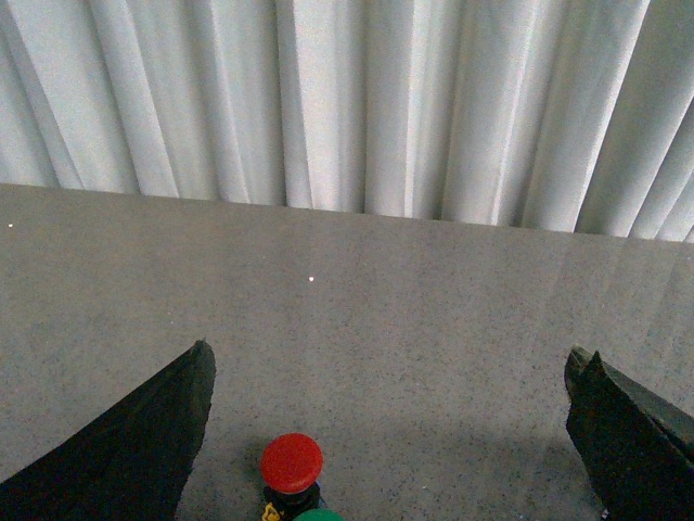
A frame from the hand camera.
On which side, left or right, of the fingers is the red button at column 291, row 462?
Left!
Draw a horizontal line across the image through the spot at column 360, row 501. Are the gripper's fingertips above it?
Yes.
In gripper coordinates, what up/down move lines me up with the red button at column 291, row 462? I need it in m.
Shift 0.167 meters down.
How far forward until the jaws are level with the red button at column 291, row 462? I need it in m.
The red button at column 291, row 462 is 0.092 meters ahead.
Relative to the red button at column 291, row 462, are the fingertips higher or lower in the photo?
In the photo, the fingertips appear higher than the red button at column 291, row 462.
